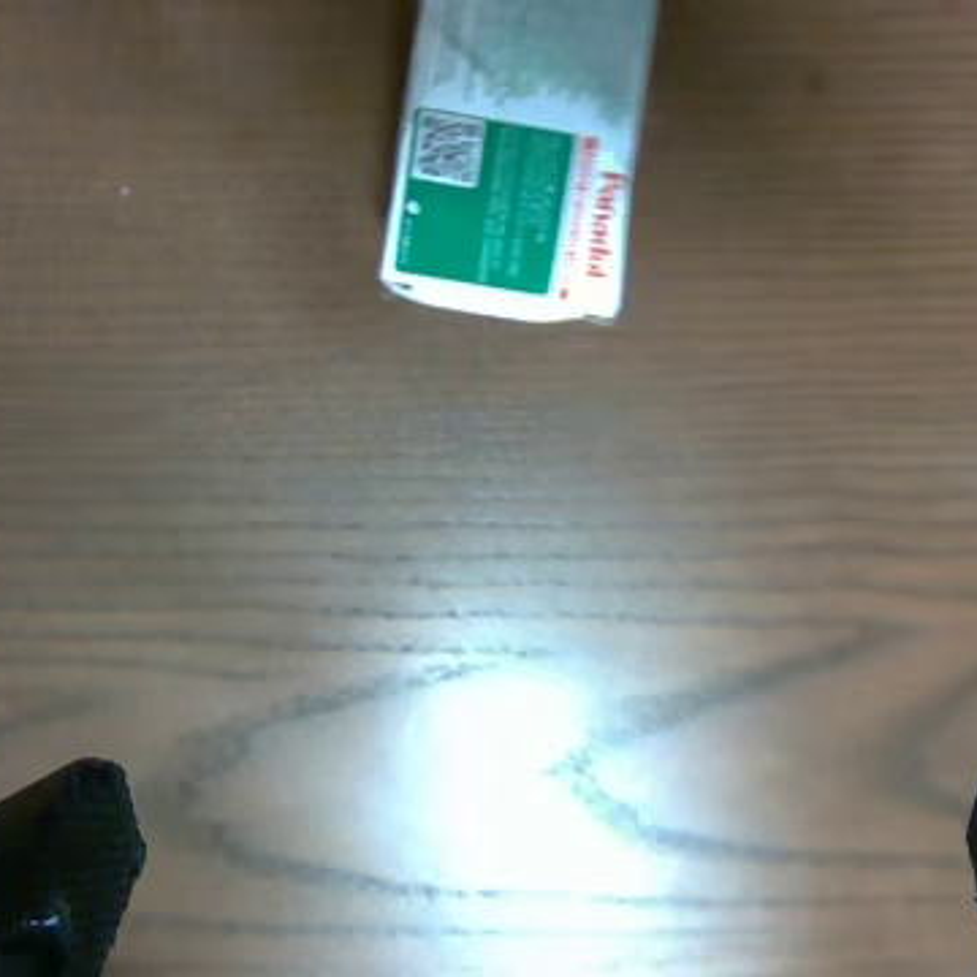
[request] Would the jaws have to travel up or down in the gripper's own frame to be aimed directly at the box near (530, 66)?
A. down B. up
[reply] B. up
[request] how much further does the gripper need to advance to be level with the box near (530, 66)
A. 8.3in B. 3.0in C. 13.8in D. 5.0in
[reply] D. 5.0in
